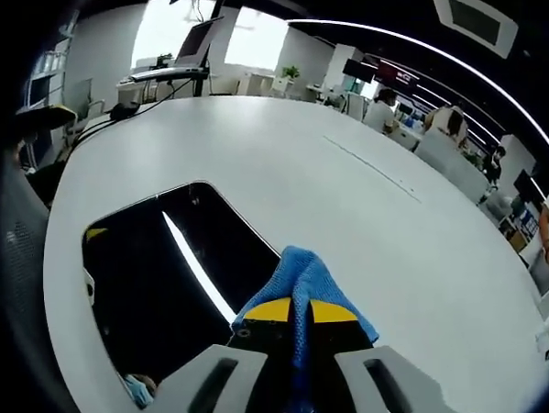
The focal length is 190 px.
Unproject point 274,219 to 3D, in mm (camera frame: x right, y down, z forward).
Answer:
(0, 13, 195)

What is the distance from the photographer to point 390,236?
215 millimetres

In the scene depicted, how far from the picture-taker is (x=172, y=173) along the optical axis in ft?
0.723

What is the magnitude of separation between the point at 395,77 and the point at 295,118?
265.9cm

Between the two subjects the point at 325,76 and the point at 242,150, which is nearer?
the point at 242,150

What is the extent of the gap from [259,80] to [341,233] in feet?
15.346

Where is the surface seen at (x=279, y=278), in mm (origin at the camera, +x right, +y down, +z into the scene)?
(3, 49, 126)

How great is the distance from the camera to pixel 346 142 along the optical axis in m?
0.488

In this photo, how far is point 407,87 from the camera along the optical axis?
1.893 meters

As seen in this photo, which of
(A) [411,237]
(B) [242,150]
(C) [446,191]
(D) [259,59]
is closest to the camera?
(A) [411,237]

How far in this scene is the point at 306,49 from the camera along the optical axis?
4414 millimetres

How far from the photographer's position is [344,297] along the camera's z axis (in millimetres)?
112

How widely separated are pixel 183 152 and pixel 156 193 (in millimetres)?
102

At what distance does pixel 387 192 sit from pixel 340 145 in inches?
7.49

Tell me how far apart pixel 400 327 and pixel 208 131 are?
1.360ft

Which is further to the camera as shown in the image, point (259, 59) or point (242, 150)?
point (259, 59)

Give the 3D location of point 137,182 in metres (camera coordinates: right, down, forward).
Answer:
(-0.170, -0.031, 0.193)

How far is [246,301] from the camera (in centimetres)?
12.0

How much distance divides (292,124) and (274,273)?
0.460 meters

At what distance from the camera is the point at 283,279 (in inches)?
4.93

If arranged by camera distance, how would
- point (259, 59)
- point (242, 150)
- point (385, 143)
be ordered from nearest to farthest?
point (242, 150)
point (385, 143)
point (259, 59)

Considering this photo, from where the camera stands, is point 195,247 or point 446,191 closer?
point 195,247

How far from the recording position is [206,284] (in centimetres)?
12.4
